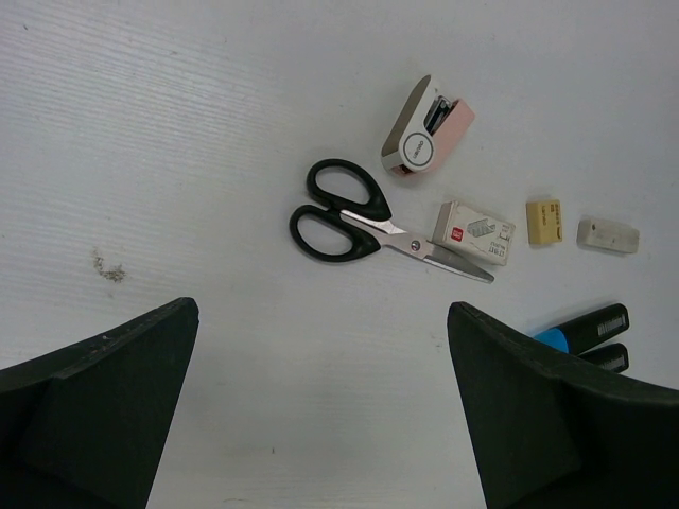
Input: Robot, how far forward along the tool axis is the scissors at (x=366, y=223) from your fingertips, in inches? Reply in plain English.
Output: Depth-wise, along the approach, the scissors at (x=366, y=223) lies in front of the fingers by 4.3 in.
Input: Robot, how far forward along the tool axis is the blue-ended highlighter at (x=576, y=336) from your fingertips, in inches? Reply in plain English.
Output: Depth-wise, along the approach, the blue-ended highlighter at (x=576, y=336) lies in front of the fingers by 2.9 in.
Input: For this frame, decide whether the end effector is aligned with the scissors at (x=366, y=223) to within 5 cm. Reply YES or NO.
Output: NO
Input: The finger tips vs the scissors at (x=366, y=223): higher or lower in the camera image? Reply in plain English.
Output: In the camera image, the finger tips appear lower than the scissors at (x=366, y=223).
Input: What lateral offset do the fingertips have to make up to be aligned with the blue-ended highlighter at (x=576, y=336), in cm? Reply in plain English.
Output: The left/right displacement of the blue-ended highlighter at (x=576, y=336) relative to the tool tip is 19.0 cm right.
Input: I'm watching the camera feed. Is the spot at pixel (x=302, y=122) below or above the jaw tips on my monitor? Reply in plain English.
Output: The spot at pixel (x=302, y=122) appears above the jaw tips in the shot.
